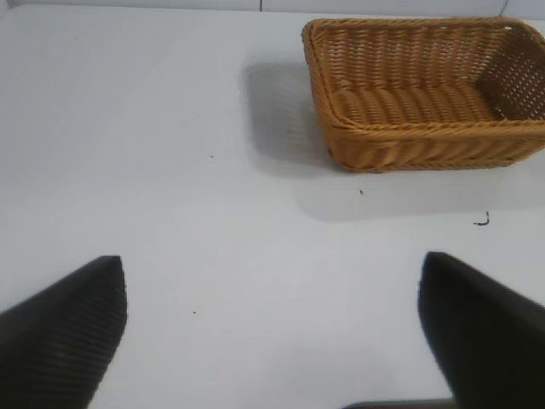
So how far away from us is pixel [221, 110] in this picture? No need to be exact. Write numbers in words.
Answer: forty-nine centimetres
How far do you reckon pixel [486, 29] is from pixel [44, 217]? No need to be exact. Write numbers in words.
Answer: forty-nine centimetres
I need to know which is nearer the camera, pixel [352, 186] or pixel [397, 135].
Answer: pixel [397, 135]
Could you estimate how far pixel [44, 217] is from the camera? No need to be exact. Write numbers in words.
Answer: thirty-eight centimetres
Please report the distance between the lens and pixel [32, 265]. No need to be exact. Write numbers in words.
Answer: thirty-five centimetres
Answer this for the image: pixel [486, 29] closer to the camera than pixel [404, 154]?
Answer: no
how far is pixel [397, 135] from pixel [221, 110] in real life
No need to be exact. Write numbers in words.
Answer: twenty centimetres
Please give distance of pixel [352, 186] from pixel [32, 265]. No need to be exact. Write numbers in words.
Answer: twenty-nine centimetres
